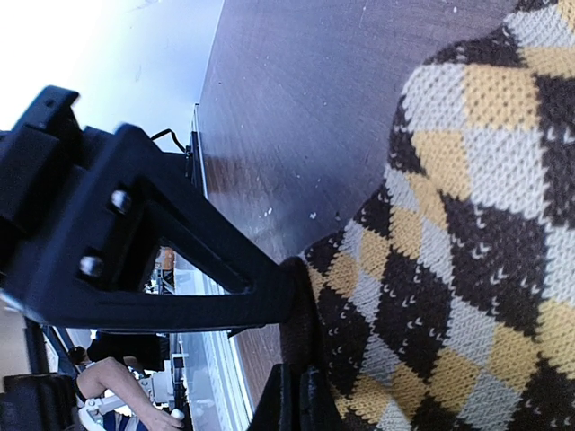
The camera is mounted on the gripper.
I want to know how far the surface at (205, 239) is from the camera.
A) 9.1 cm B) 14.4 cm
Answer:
A
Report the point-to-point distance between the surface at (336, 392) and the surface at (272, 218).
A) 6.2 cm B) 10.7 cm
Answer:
B
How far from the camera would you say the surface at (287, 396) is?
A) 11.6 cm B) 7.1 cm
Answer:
B
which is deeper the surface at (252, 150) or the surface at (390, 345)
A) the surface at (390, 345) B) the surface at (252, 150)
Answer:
B
